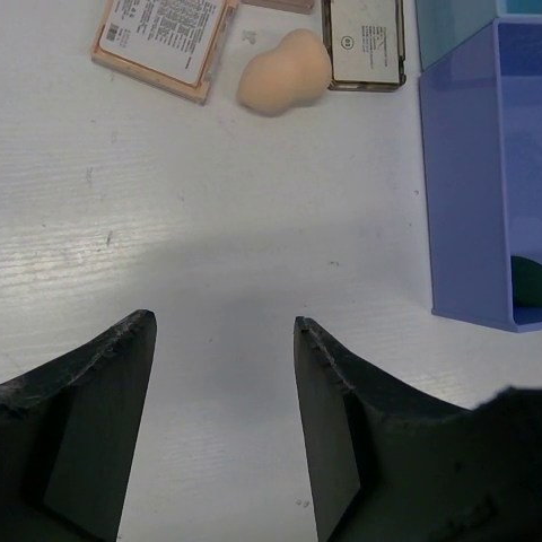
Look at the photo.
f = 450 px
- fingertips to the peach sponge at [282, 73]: 17 cm
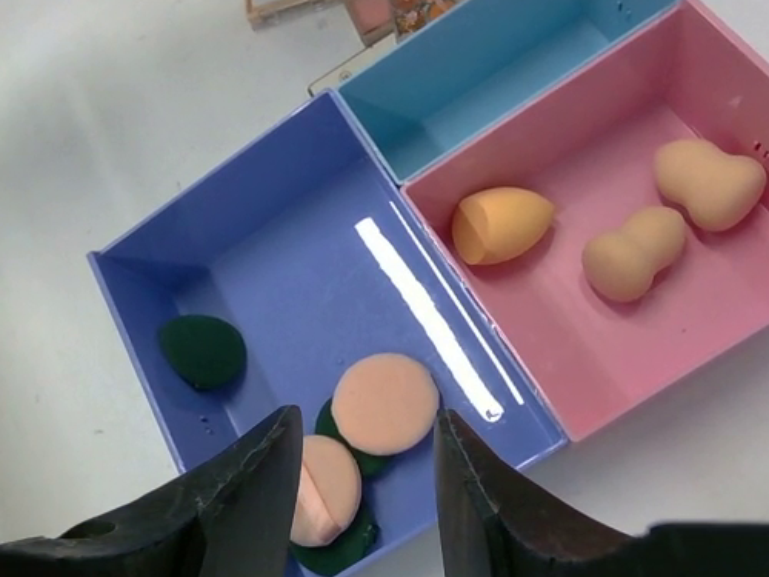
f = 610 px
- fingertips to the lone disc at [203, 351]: 24 cm
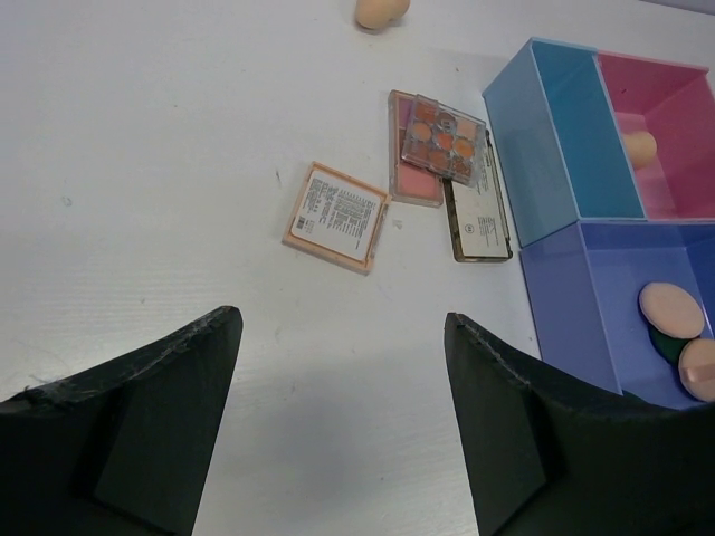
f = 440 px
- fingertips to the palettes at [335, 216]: 19 cm
